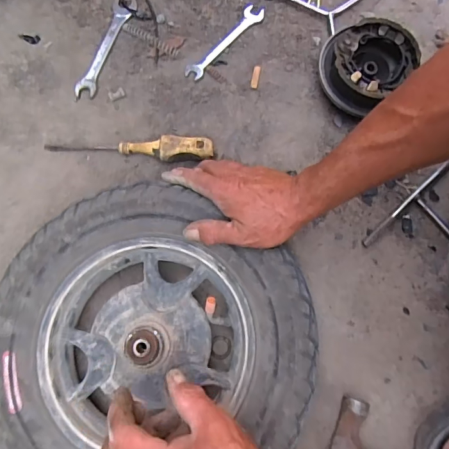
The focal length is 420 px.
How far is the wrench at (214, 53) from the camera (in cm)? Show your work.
Opposite edges: (192, 75), (260, 6)
Physical size parallel to the image plane ~ 13.3 cm
Size in the image = sqrt((260 - 192)**2 + (75 - 6)**2) = 97 px
Distance = focal length * physical size / size in the image = 420 * 13.3 / 97 = 57.6 cm
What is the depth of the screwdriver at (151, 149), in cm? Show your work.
Opposite edges: (44, 148), (214, 148)
Physical size parallel to the image plane ~ 21.3 cm
Size in the image = 214 - 44 = 170 px
Distance = focal length * physical size / size in the image = 420 * 21.3 / 170 = 52.6 cm
